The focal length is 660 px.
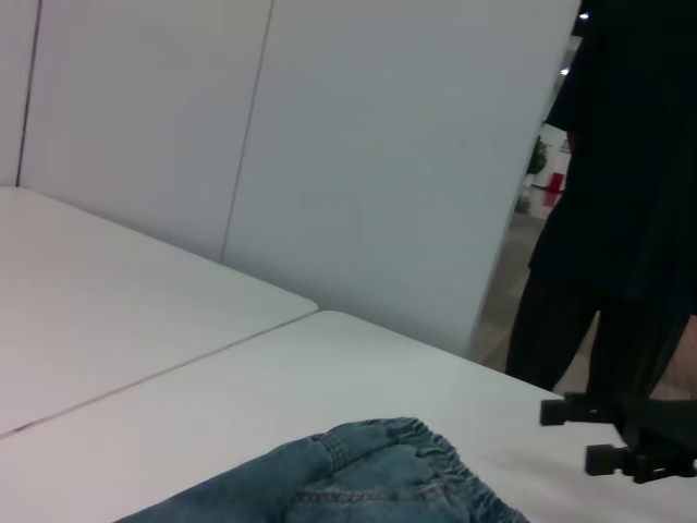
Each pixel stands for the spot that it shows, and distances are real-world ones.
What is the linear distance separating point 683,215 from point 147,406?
44.81 inches

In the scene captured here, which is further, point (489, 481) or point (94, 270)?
point (94, 270)

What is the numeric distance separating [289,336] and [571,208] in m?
0.85

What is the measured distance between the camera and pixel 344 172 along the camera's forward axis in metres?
0.91

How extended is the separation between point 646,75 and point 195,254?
887 millimetres

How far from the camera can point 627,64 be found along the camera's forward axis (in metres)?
1.25

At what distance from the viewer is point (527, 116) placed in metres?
0.81

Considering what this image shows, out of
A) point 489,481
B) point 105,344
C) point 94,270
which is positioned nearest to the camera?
point 489,481

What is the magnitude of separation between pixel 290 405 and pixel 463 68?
476 mm

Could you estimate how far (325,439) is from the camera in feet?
1.47

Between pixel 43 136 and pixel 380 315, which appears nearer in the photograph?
pixel 380 315

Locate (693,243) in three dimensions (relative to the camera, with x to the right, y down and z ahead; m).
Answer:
(0.692, -0.043, 1.318)

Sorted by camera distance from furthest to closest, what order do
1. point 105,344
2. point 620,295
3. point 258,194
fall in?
point 620,295 > point 258,194 > point 105,344

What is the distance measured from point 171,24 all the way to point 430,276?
0.52 meters

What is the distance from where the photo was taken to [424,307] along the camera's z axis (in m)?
0.89

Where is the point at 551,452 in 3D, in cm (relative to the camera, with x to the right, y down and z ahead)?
(19.8, 17.7, 63.0)

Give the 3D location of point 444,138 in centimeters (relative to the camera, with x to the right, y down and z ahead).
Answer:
(13.2, -16.1, 84.6)

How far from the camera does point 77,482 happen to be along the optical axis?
0.43 meters

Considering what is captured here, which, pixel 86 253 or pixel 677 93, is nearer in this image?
pixel 86 253

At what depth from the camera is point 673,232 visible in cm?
131.3

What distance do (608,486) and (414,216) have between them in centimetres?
41.0

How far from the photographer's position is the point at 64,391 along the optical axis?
1.760 feet

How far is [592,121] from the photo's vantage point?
4.330 feet
